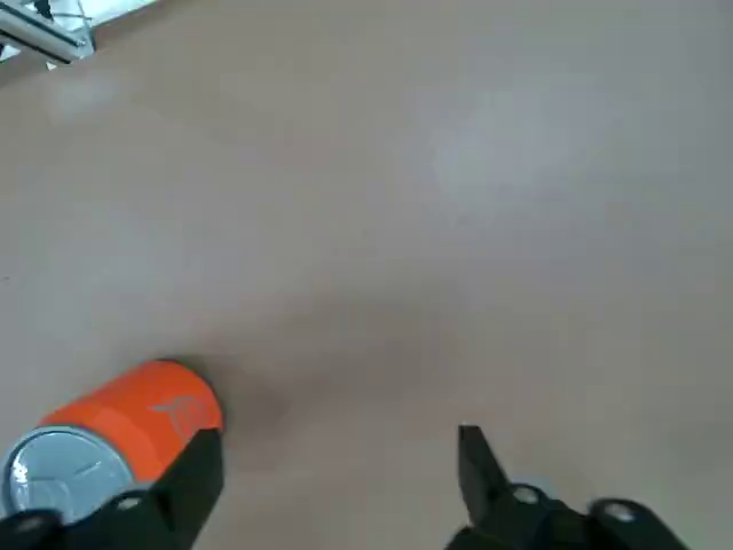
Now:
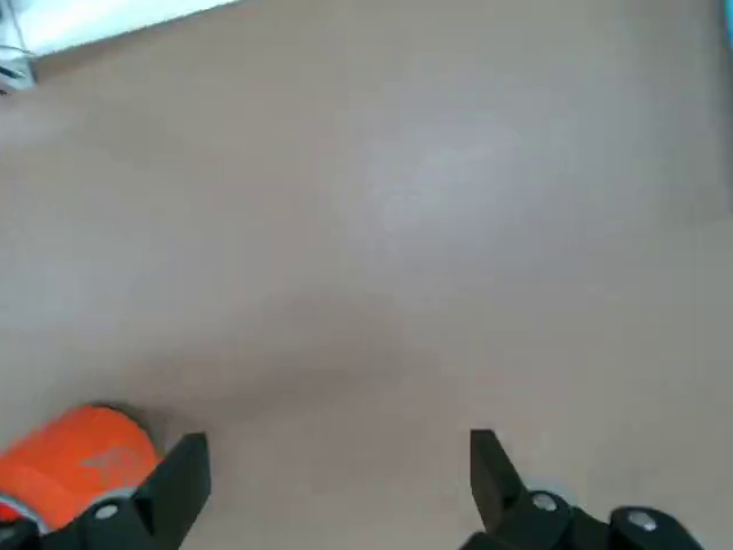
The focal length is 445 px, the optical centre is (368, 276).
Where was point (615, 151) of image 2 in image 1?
[713, 56]
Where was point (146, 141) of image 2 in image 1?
[207, 102]
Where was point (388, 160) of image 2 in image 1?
[453, 96]
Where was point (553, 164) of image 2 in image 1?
[638, 80]
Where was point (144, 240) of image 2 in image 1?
[213, 201]
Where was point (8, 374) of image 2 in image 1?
[98, 341]
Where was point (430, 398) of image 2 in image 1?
[512, 345]
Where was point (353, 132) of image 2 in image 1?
[414, 69]
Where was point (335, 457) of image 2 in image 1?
[415, 411]
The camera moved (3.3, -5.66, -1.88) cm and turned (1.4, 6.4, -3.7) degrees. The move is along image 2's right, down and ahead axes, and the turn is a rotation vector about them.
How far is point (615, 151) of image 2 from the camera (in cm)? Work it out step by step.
Same point in image 1: (713, 56)
Lens distortion: small
With the camera's turn undone = (713, 56) rotated by (-1.4, -6.4, 3.7) degrees = (648, 104)
Disparity in y = 104 - 151 = -47 px
Pixels from centre = 104 - 276 = -172 px
Depth = (focal length × move down - pixels from centre × move ahead) / disparity = (445 × (-5.66) - (-172) × (-1.88)) / (-47) = (-2518.7 - 323.36) / (-47) = -2842.06 / (-47) = 60.5 cm
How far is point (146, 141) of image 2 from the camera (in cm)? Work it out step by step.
Same point in image 1: (207, 102)
Lens distortion: small
With the camera's turn undone = (207, 102) rotated by (-1.4, -6.4, 3.7) degrees = (162, 95)
Disparity in y = 95 - 141 = -46 px
Pixels from centre = 95 - 276 = -181 px
Depth = (focal length × move down - pixels from centre × move ahead) / disparity = (445 × (-5.66) - (-181) × (-1.88)) / (-46) = (-2518.7 - 340.28) / (-46) = -2858.98 / (-46) = 62.2 cm
